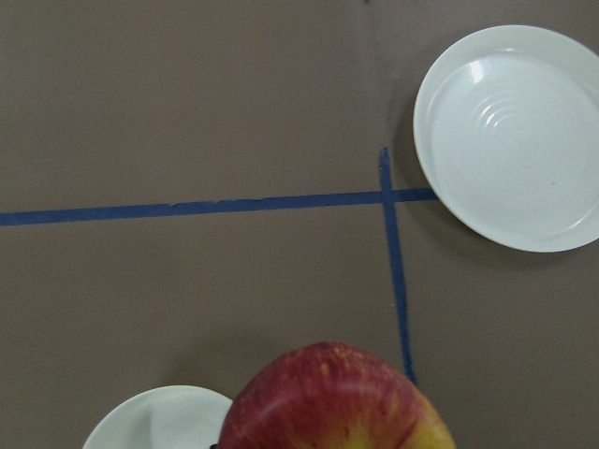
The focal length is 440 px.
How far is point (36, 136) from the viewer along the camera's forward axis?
337 mm

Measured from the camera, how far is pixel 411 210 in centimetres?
34.4

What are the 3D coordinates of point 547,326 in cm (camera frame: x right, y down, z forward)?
(19.1, 7.7, 33.6)

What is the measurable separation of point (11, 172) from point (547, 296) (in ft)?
1.392

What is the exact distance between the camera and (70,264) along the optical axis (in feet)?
1.061

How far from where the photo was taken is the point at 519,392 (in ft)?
1.072

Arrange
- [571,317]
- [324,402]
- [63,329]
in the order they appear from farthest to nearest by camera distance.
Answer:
[571,317] > [63,329] > [324,402]

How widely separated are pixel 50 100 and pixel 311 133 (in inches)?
8.15

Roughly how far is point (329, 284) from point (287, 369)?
6.08 inches

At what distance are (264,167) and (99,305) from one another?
0.524ft

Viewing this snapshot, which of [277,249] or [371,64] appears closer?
[277,249]

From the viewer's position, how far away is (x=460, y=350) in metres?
0.329

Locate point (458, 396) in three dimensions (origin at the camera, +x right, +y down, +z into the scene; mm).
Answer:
(117, 126, 323)

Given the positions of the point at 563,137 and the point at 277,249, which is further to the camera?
the point at 563,137

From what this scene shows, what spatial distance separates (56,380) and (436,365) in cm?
27.7

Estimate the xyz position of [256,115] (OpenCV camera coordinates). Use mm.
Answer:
(-34, -89, 348)

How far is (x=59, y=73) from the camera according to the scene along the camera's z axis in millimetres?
345

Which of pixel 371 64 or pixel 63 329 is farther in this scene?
pixel 371 64

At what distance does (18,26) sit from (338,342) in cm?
35.8

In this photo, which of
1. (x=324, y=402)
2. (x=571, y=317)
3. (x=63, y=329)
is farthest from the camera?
(x=571, y=317)

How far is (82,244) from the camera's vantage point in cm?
32.6

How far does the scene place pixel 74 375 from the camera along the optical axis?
12.26 inches

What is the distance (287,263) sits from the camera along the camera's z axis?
0.332 meters
